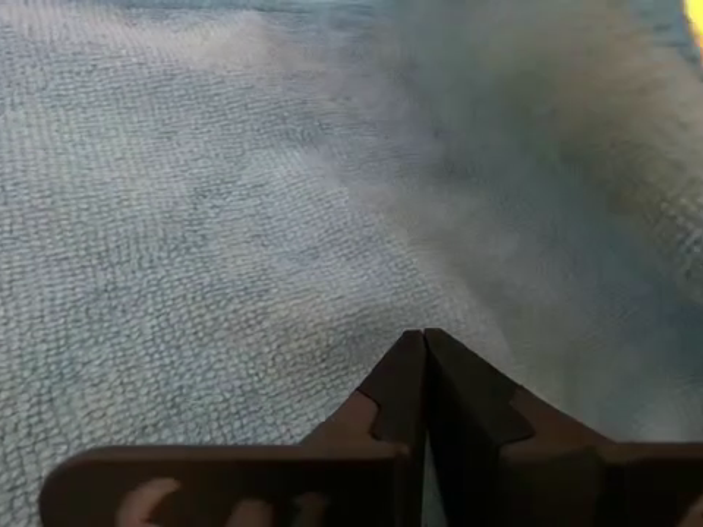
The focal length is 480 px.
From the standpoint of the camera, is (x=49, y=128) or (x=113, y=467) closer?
(x=113, y=467)

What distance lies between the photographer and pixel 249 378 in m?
0.104

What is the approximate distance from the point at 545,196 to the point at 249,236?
9.5 centimetres

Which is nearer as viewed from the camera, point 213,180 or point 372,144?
point 213,180

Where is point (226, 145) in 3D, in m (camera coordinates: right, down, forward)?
(-0.036, -0.034, 0.139)

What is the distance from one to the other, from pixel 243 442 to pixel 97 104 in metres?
0.100

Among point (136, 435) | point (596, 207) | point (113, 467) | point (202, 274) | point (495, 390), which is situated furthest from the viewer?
point (596, 207)

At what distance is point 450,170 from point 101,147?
102 millimetres

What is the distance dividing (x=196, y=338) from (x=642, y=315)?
0.125m

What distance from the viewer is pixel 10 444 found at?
0.087m

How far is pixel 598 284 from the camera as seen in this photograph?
0.464 feet

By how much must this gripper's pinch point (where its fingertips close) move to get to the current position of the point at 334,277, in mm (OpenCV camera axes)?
(-20, -17, 14)

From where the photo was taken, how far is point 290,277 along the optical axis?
12.0 cm

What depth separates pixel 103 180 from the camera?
0.122 m

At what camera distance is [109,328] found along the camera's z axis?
4.04 inches

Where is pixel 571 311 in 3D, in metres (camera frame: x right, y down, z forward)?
(0.066, 0.014, 0.137)

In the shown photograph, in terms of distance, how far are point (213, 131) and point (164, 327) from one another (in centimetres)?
6.3

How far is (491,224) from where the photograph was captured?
148mm

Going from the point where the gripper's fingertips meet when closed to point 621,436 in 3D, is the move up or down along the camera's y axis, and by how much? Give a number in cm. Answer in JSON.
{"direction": "down", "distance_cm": 2.5}

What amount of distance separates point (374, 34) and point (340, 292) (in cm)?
10.3

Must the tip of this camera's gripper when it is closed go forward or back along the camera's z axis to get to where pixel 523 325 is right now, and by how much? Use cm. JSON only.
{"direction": "forward", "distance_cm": 2.3}

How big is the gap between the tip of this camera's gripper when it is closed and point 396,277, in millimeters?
25

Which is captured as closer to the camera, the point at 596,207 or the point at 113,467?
the point at 113,467

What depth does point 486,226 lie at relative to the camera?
14.7 cm

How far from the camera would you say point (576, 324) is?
0.444 feet

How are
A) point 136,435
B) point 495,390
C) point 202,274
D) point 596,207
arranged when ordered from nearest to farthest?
1. point 495,390
2. point 136,435
3. point 202,274
4. point 596,207

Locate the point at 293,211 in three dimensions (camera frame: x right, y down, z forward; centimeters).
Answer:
(-1.6, -1.4, 13.3)
